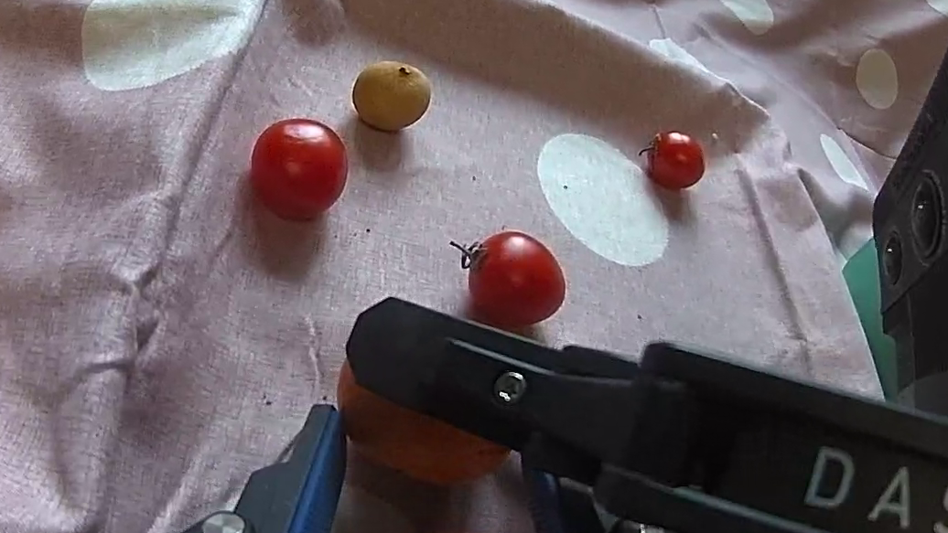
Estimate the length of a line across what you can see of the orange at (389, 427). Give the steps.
Actual size ≈ 3.5 cm
Edge pixels: (338, 401), (482, 477)
Apparent size = √((482 - 338)² + (477 - 401)²) = 163 px
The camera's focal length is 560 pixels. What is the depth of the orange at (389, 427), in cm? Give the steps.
Depth = focal length · actual size / apparent size = 560 · 3.5 / 163 = 12.0 cm
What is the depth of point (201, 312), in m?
0.130
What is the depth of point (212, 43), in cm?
14.8
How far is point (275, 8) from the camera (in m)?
0.186
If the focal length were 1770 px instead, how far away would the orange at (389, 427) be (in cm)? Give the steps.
Depth = focal length · actual size / apparent size = 1770 · 3.5 / 163 = 38.0 cm
